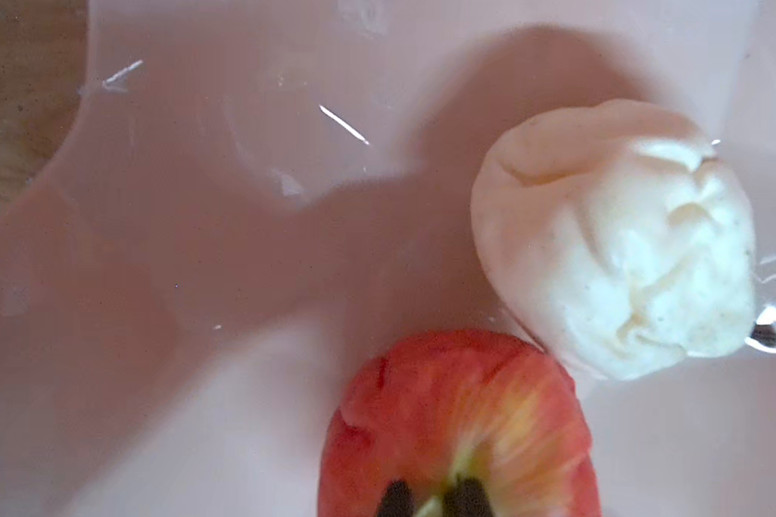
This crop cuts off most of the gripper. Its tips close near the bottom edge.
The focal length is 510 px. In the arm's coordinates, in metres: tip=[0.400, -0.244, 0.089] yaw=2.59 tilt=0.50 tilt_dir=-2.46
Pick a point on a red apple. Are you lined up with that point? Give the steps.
Red apple: pixel (522, 408)
Going straight down, the gripper lands at: (425, 510)
Offset right in the image ≈ 0.022 m
Offset up in the image ≈ 0.014 m
Image right, in the arm's axes = (cos(yaw), sin(yaw)) = (cos(2.59), sin(2.59)) = (-0.852, 0.524)
Image up, in the arm's axes = (-sin(yaw), cos(yaw)) = (-0.524, -0.852)
Move = offset right × image right + offset up × image up = 0.022 × (-0.852, 0.524) + 0.014 × (-0.524, -0.852) = (-0.026, 0.000) m
New position = tip + move = (0.400, -0.244) + (-0.026, 0.000) = (0.374, -0.244) m
Distance to move = √((-0.026)² + 0.000²) = 0.026 m
Lined up (within 0.02 m)? 0.026 ≥ 0.02, so no
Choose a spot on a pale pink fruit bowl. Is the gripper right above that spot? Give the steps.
Pale pink fruit bowl: pixel (242, 14)
Going straight down, the gripper lands at: (425, 510)
Offset right in the image ≈ -0.036 m
Offset up in the image ≈ 0.093 m
Image right, in the arm's axes = (cos(yaw), sin(yaw)) = (cos(2.59), sin(2.59)) = (-0.852, 0.524)
Image up, in the arm's axes = (-sin(yaw), cos(yaw)) = (-0.524, -0.852)
Move = offset right × image right + offset up × image up = -0.036 × (-0.852, 0.524) + 0.093 × (-0.524, -0.852) = (-0.018, -0.098) m
New position = tip + move = (0.400, -0.244) + (-0.018, -0.098) = (0.382, -0.342) m
Distance to move = √((-0.018)² + (-0.098)²) = 0.100 m
Lined up (within 0.02 m)? 0.100 ≥ 0.02, so no
